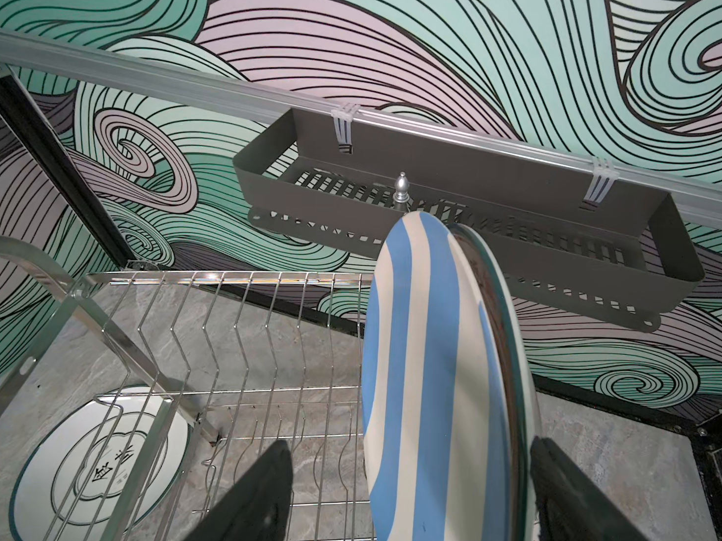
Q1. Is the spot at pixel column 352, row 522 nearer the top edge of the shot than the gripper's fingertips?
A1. no

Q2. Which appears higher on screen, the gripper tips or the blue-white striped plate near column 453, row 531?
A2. the gripper tips

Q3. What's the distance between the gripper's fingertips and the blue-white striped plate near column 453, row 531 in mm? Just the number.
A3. 66

